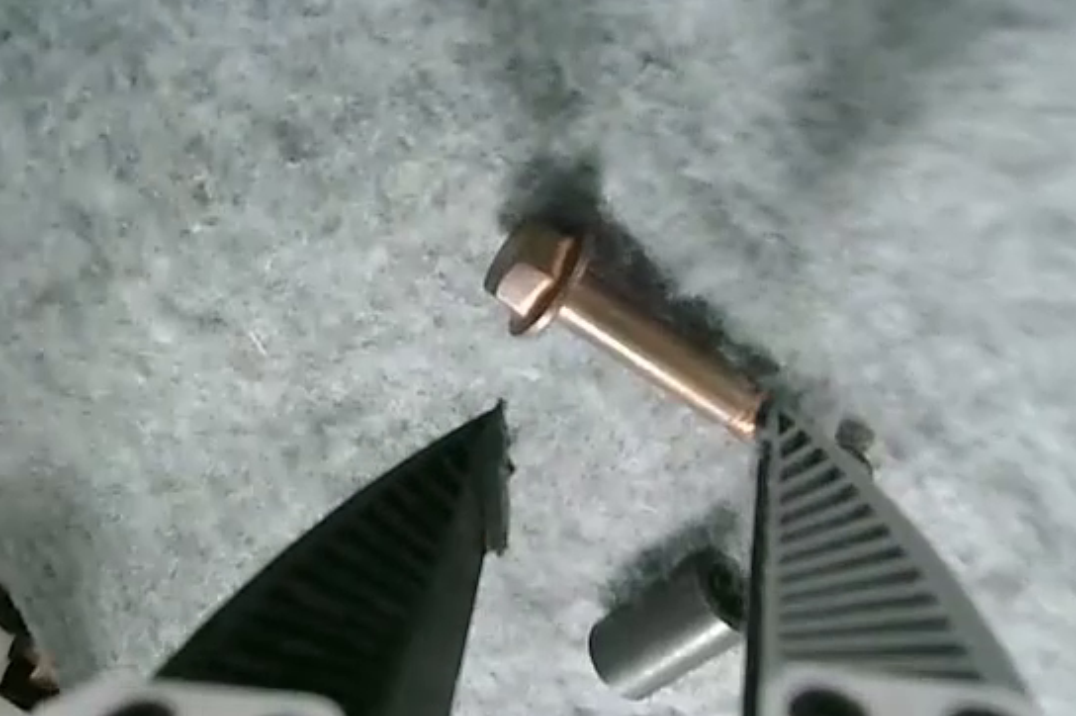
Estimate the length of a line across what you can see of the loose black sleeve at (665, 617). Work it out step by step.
Physical size ≈ 1.8 cm
Endpoints: (645, 588), (698, 666)
Size in the image = sqrt((698 - 645)^2 + (666 - 588)^2) = 94 px
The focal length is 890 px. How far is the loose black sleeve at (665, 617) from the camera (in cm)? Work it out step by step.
Distance = focal length * physical size / size in the image = 890 * 1.8 / 94 = 17.0 cm
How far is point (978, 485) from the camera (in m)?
0.154
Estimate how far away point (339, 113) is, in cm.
14.1
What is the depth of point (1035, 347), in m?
0.138
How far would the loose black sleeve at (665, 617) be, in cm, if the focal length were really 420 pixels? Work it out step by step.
Distance = focal length * physical size / size in the image = 420 * 1.8 / 94 = 8.0 cm
